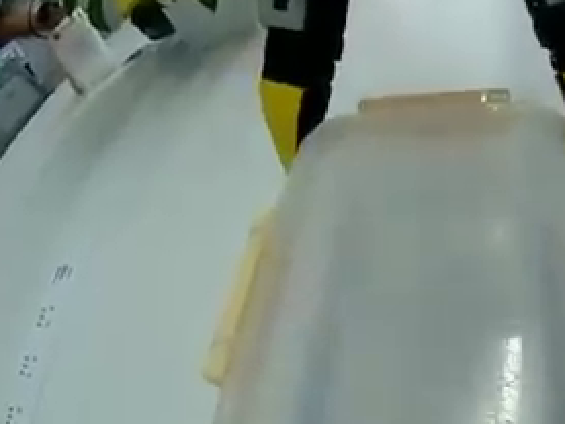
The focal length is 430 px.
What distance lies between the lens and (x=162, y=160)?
1.259ft

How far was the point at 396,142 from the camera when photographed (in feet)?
0.479

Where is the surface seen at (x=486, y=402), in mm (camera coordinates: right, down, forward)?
(45, 42, 82)

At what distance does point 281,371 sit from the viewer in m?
0.109

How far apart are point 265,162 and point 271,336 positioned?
0.669 ft

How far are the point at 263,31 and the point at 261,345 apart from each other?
479 millimetres

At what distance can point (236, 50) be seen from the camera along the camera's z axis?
20.02 inches

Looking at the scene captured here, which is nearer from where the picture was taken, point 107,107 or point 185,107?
point 185,107

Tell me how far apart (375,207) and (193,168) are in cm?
24.2

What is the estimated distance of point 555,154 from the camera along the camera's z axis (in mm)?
121

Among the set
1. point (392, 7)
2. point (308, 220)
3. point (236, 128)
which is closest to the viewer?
point (308, 220)

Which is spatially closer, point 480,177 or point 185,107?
point 480,177

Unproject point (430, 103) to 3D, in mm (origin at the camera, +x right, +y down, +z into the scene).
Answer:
(53, -43, 155)

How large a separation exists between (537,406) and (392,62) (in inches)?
12.52

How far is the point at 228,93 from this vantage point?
1.382 feet

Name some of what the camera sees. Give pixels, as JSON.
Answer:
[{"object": "clear plastic food container", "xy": [426, 371]}]

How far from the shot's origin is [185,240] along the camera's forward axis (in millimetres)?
290

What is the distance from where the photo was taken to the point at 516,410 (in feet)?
0.254
